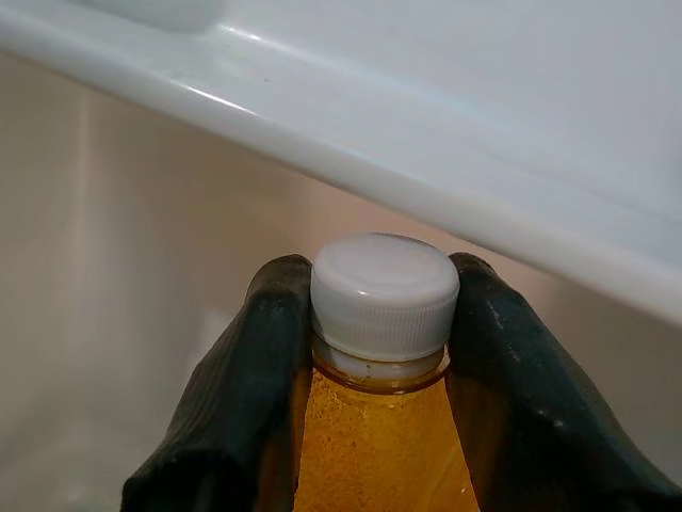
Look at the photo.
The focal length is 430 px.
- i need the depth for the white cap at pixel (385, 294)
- Close to 7.2 cm.
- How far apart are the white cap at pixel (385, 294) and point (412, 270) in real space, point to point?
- About 1.0 cm, straight-line.
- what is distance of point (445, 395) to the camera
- Roughly 8.2 cm.
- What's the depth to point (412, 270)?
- 7.8 cm or so.
